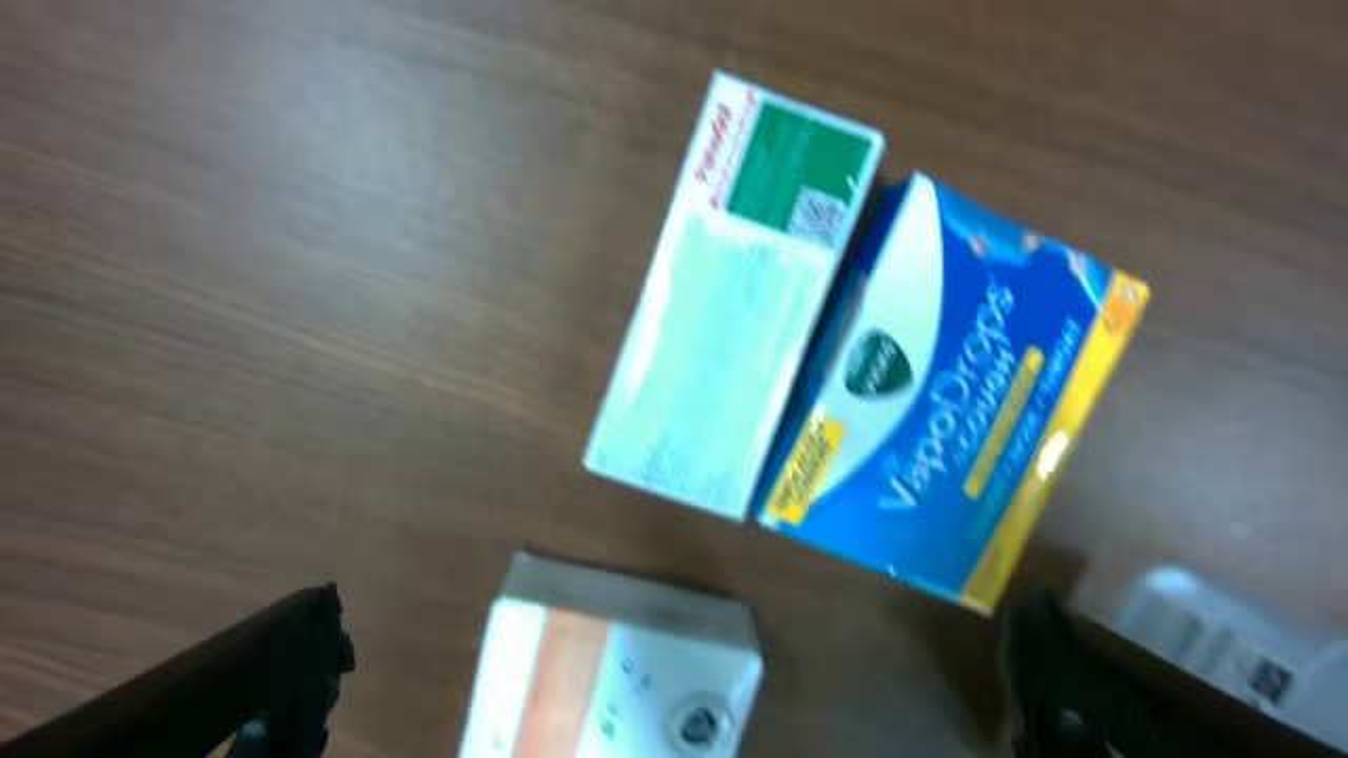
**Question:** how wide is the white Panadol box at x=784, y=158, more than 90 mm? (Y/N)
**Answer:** N

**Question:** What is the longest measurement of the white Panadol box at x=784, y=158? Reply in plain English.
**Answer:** Probably 119 mm.

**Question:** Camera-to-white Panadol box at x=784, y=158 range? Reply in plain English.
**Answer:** Roughly 194 mm from the viewpoint.

